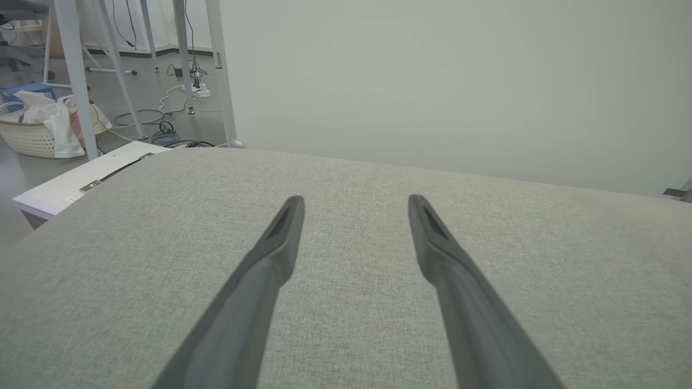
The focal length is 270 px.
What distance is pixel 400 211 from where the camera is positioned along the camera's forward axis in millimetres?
313

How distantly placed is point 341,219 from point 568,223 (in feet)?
0.956

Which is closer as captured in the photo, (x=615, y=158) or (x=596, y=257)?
(x=596, y=257)

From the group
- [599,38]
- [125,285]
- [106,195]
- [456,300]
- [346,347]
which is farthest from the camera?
[599,38]

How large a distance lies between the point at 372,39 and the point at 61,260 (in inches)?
22.27

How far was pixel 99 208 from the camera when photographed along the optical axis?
294mm

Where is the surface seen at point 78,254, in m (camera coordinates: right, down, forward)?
(-0.250, 0.065, 0.235)

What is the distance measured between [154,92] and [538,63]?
85.19 inches

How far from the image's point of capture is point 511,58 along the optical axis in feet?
1.684

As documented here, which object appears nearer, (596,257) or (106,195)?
(596,257)

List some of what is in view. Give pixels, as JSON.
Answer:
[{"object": "laundry basket", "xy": [32, 135]}]

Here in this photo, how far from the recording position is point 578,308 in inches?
8.79

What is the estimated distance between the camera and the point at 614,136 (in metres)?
0.574

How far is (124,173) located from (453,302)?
1.506 ft

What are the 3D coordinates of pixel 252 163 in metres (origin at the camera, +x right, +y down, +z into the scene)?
(-0.138, -0.033, 0.395)

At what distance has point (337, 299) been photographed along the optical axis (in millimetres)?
215

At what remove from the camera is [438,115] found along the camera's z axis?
0.597 metres

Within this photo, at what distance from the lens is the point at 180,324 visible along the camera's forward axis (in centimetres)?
18.9
